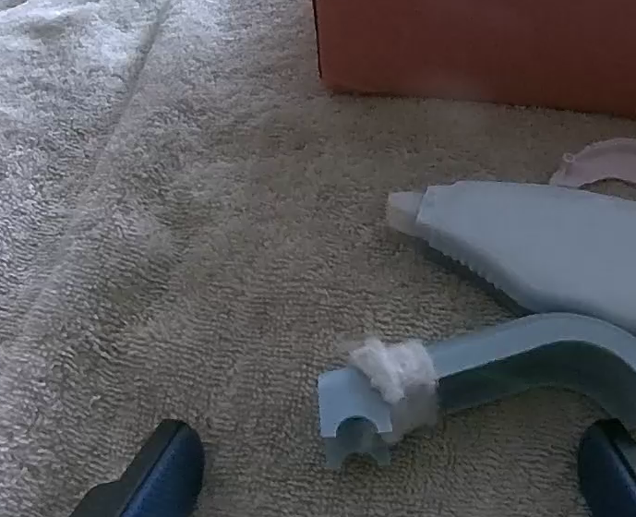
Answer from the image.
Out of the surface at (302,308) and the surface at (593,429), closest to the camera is the surface at (593,429).
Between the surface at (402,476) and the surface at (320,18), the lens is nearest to the surface at (402,476).
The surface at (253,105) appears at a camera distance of 18 centimetres.
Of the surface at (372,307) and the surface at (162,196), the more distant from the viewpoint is the surface at (162,196).
